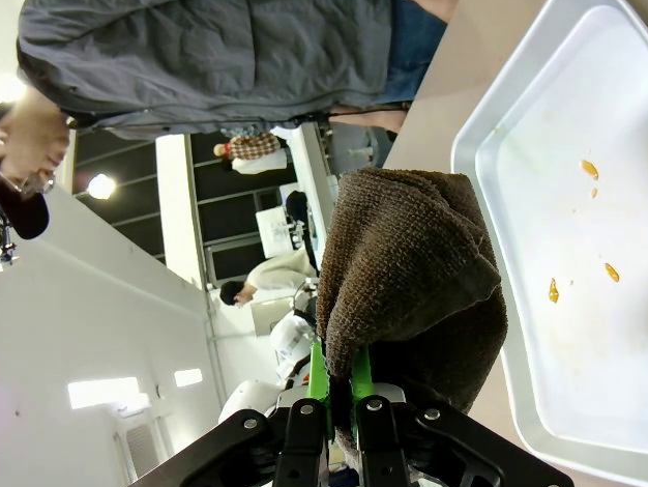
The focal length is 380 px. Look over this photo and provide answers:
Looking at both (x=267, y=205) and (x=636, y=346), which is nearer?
(x=636, y=346)

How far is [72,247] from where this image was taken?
238.5 centimetres

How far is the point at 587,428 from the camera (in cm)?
26.3

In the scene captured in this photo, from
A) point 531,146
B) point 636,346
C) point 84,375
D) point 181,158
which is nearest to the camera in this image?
point 636,346

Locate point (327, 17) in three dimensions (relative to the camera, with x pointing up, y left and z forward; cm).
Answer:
(33.0, -0.5, 48.6)

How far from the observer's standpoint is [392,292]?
11.4cm

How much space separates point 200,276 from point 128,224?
1.397 m

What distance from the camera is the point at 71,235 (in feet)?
7.861

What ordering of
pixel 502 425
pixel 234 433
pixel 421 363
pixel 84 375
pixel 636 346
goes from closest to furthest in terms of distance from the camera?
pixel 234 433 < pixel 421 363 < pixel 636 346 < pixel 502 425 < pixel 84 375

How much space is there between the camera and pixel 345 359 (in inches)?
4.56

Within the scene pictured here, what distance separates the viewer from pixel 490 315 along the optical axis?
0.465 feet

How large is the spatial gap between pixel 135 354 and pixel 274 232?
8.424 ft

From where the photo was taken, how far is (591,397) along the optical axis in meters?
0.262

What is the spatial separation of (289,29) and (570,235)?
0.454m

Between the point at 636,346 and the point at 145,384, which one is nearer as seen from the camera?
the point at 636,346

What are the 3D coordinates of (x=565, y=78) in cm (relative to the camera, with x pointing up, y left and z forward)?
(13.3, -19.2, 23.8)

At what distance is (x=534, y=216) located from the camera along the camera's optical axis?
0.323 meters

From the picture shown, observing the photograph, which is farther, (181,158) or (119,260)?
(181,158)

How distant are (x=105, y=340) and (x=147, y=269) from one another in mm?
1343

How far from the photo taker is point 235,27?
471 mm

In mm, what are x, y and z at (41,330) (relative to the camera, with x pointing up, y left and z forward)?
(-518, 1725, 1818)

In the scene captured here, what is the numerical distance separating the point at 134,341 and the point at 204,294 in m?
2.395

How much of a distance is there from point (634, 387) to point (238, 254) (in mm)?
5697
